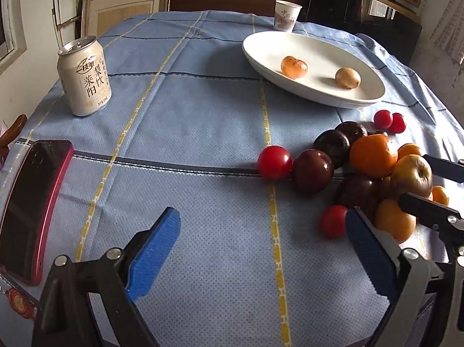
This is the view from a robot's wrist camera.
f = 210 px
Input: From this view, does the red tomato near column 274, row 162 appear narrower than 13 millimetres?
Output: No
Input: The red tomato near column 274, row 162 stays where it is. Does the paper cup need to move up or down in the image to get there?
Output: Down
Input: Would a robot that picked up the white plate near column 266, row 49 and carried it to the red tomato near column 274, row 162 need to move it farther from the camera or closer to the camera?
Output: Closer
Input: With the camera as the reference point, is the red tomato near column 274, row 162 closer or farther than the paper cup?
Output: Closer
